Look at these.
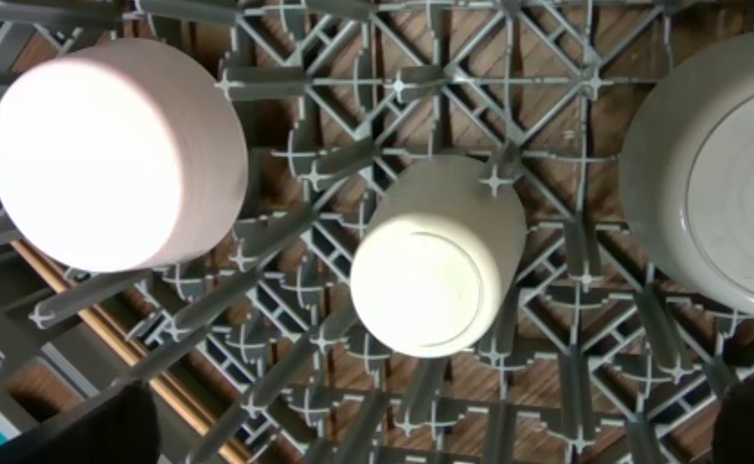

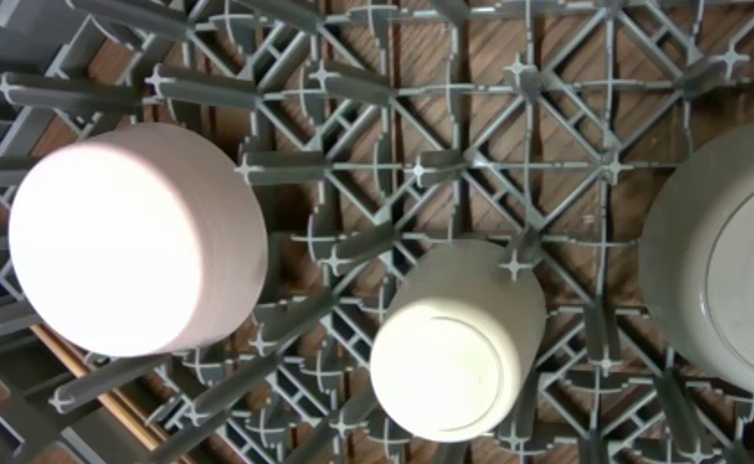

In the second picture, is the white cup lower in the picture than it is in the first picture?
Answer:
Yes.
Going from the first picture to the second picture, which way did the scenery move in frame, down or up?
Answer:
Down.
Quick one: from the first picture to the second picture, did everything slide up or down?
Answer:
Down.
